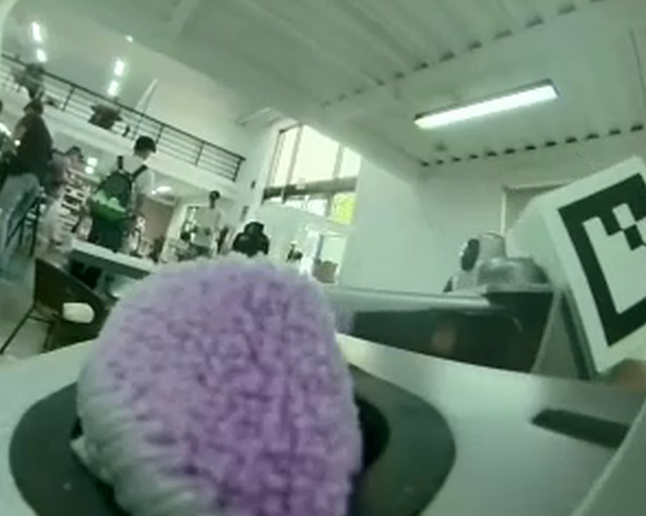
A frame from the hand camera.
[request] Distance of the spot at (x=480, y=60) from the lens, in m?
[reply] 2.33 meters
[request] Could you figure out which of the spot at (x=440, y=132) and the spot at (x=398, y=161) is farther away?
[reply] the spot at (x=398, y=161)
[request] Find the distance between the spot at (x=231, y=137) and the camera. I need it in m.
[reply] 5.09 meters
